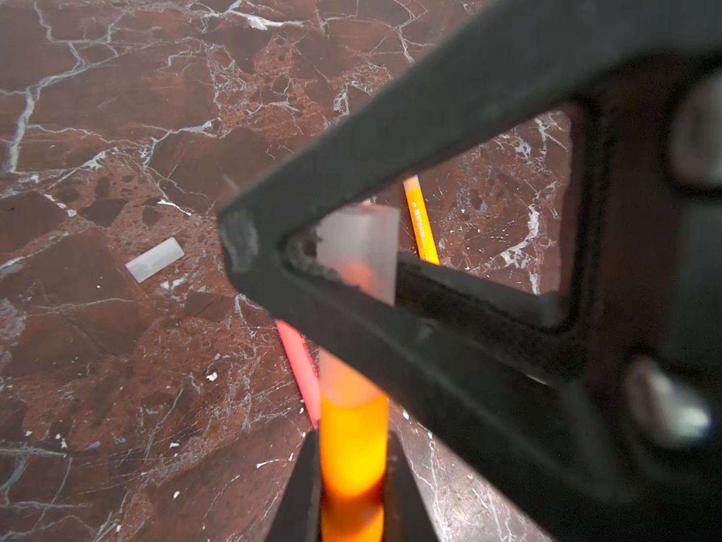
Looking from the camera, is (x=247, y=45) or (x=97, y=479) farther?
(x=247, y=45)

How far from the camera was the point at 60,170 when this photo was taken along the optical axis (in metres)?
0.254

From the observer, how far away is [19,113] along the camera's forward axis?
262 millimetres

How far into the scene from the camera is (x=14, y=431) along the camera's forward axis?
192 mm

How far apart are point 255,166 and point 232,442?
0.212 metres

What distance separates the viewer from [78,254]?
23.6 centimetres

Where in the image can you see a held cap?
(360, 254)

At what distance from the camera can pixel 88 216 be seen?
0.247 m

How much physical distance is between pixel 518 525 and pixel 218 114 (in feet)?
1.327

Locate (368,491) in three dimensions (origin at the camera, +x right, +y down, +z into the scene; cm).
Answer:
(0.2, 4.3, 7.0)

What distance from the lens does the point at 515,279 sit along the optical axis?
0.328 m

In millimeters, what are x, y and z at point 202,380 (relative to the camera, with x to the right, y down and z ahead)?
(-109, 70, 227)

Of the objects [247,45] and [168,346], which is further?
[247,45]

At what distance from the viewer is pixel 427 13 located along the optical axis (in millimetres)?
468

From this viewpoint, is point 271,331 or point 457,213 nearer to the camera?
point 271,331

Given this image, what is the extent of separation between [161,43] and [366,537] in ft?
1.393

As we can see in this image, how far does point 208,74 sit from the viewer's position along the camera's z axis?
1.072 ft

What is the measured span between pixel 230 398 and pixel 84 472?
0.280 feet
